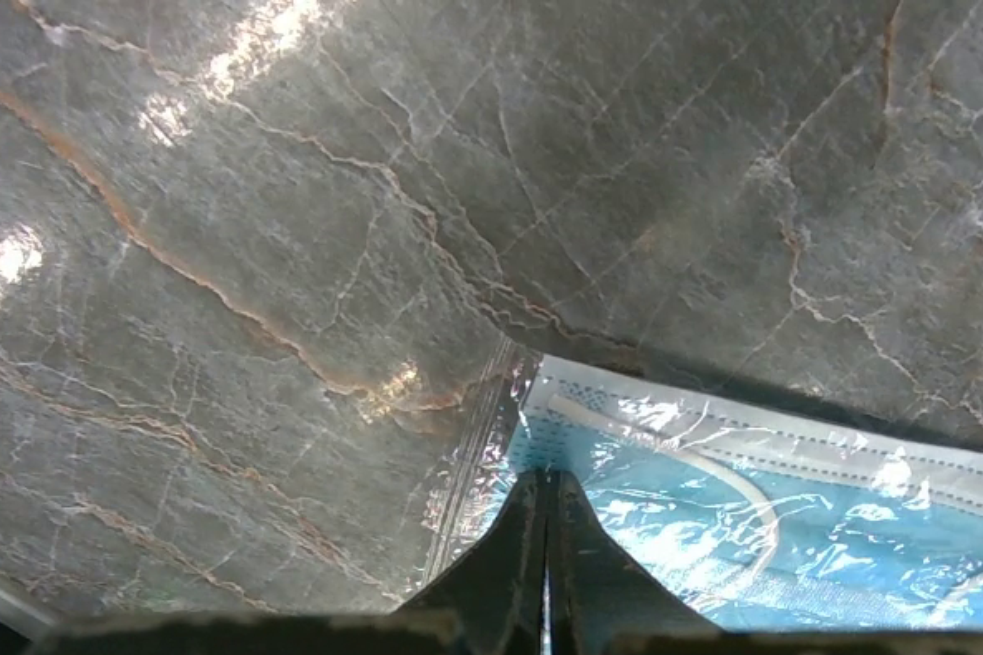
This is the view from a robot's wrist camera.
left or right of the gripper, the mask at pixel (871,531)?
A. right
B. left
A.
